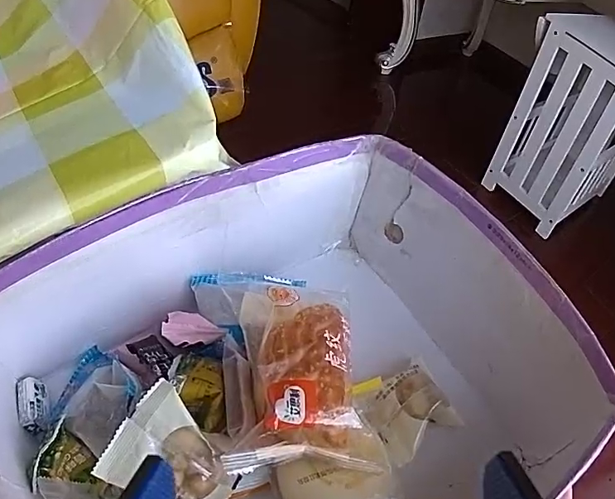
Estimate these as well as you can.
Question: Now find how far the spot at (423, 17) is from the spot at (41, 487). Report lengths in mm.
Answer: about 1685 mm

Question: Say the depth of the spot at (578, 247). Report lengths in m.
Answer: about 1.175 m

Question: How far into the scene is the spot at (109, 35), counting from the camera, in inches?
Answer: about 12.5 in

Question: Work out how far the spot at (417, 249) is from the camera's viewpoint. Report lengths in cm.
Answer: about 36.7 cm

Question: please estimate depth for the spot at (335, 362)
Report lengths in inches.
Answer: about 10.3 in

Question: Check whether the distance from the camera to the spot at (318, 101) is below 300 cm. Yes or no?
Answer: yes

